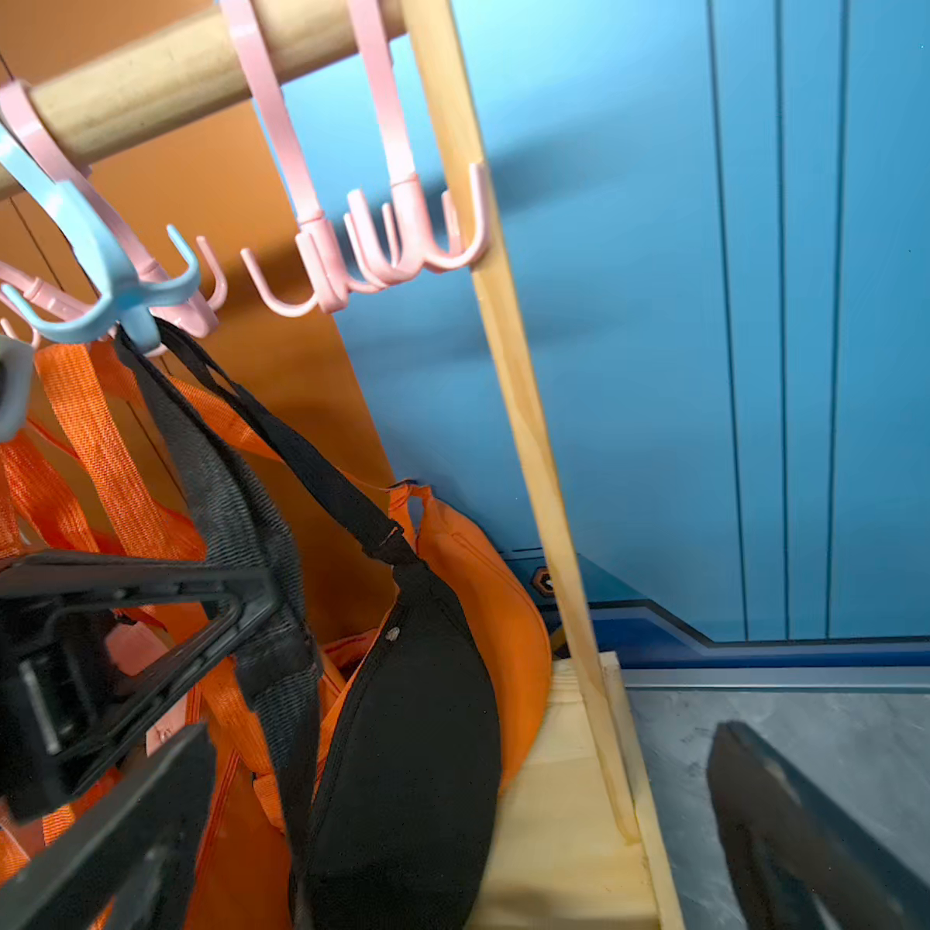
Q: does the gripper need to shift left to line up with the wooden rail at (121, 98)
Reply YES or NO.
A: YES
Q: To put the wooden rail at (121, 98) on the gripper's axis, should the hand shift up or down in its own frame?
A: up
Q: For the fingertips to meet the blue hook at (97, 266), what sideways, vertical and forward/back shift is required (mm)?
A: left: 123 millimetres, up: 62 millimetres, forward: 118 millimetres
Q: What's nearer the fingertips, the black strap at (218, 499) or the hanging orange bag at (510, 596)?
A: the black strap
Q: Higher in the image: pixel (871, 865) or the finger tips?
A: the finger tips
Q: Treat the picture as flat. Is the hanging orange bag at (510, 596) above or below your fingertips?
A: above
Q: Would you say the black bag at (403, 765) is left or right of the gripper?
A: left
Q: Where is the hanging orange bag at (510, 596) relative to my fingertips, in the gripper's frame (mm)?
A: right: 43 millimetres, down: 251 millimetres, forward: 332 millimetres
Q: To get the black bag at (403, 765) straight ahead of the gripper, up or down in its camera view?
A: down
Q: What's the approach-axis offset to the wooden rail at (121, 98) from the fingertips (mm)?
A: 167 millimetres
